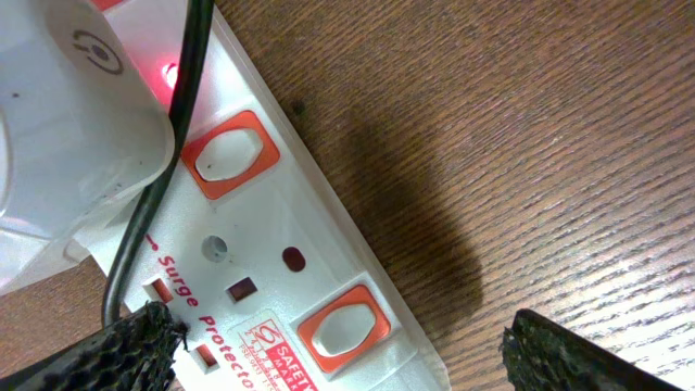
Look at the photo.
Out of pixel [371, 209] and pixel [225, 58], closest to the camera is pixel [225, 58].
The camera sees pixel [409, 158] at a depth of 107 millimeters.
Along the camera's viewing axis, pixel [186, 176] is 89 millimeters out.
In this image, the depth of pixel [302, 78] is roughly 108 millimeters.
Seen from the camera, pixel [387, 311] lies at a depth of 94 millimeters.
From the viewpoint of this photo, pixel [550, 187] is 102 millimeters away.
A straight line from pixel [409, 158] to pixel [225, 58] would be 58 millimeters long.
